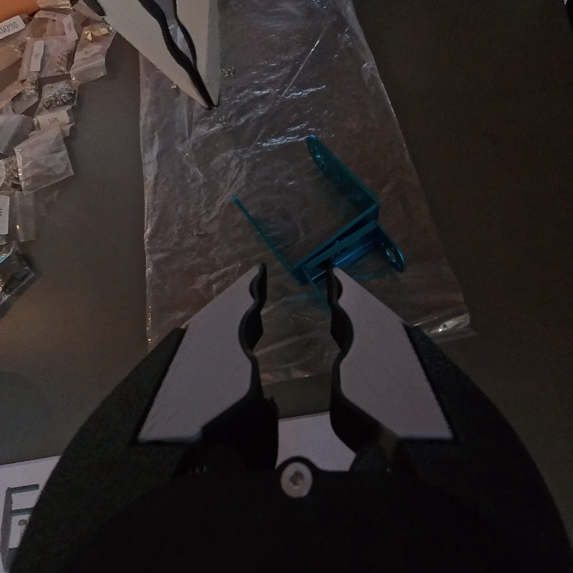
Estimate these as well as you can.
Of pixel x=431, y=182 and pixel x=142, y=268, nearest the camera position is pixel x=431, y=182.
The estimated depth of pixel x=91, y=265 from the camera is 0.206 meters.
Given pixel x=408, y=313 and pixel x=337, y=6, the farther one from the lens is pixel x=337, y=6.
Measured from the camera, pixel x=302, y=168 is 0.183 meters away.
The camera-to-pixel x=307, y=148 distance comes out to 0.187 meters.
